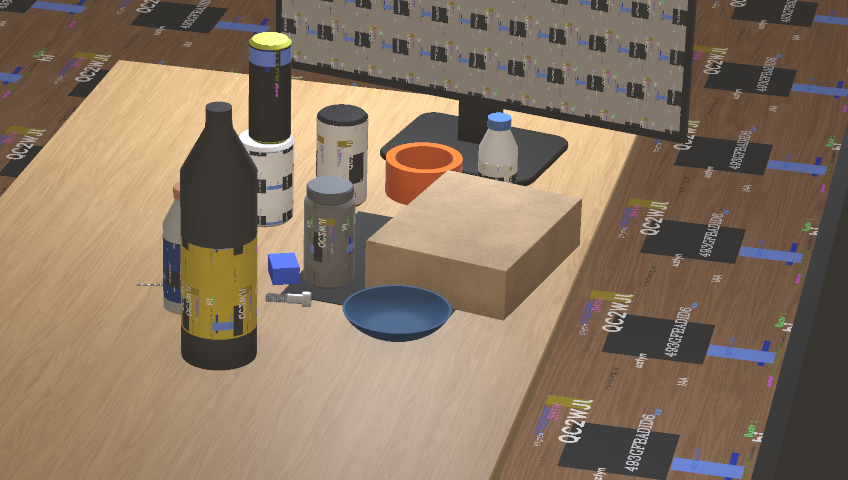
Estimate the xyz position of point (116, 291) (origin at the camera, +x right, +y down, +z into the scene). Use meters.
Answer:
(-0.372, 0.062, 3.753)

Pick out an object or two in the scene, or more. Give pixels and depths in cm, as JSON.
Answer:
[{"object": "bowl", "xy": [397, 312], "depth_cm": 370.8}, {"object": "jar", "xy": [329, 232], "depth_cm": 373.1}]

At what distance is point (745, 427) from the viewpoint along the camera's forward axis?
16.107ft

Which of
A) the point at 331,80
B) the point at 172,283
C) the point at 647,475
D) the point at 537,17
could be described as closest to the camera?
the point at 172,283

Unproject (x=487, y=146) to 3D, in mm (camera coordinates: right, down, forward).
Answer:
(80, -118, 3924)

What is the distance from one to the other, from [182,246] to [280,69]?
39.5cm

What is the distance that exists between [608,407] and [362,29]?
40.98 inches

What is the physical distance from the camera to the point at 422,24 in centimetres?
411.8

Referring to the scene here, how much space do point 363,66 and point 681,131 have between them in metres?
0.454

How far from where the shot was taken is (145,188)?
403.0 cm

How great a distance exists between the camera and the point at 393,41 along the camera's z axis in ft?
13.604

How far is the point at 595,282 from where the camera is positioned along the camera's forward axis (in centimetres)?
537.3

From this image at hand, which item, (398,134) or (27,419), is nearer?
(27,419)

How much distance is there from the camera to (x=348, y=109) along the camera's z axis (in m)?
3.973

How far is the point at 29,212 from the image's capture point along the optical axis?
395.3 centimetres

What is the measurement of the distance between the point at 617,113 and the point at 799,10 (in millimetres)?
2635

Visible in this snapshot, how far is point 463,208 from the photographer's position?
383.8cm

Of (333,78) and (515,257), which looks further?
(333,78)
